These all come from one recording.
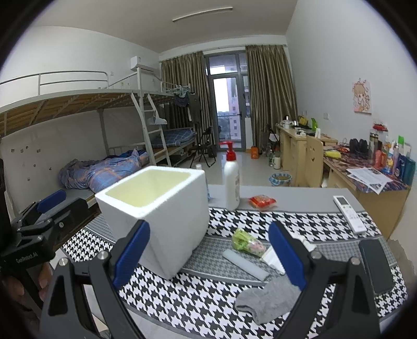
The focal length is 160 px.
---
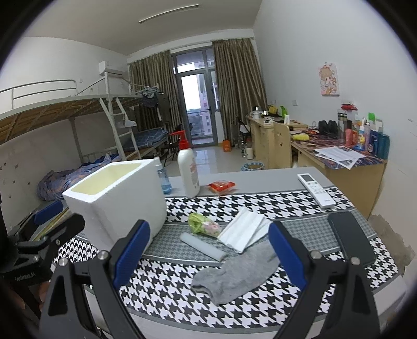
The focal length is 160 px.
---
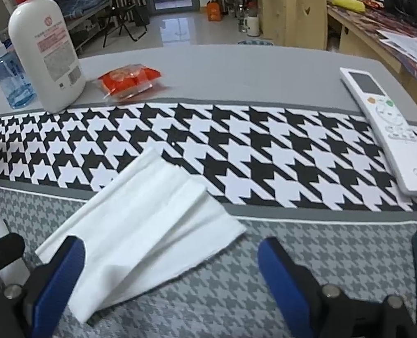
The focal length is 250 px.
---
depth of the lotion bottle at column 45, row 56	21.7 centimeters
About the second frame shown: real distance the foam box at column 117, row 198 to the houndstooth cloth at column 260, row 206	33.2 centimeters
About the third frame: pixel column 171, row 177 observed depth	17.6 centimeters
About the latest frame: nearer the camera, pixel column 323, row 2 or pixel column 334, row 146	pixel column 334, row 146
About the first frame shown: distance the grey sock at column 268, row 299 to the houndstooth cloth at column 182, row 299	14.8 centimeters
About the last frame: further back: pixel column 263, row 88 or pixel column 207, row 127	pixel column 263, row 88
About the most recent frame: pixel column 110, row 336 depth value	11.2 centimeters
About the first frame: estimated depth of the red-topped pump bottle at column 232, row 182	43.1 centimeters
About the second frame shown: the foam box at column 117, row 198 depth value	23.8 centimeters
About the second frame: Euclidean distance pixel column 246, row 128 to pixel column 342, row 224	302.2 centimeters
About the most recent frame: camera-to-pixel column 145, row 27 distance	285.0 centimeters
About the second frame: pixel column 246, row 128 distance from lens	303.3 centimeters
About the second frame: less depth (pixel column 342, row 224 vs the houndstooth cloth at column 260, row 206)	pixel column 342, row 224
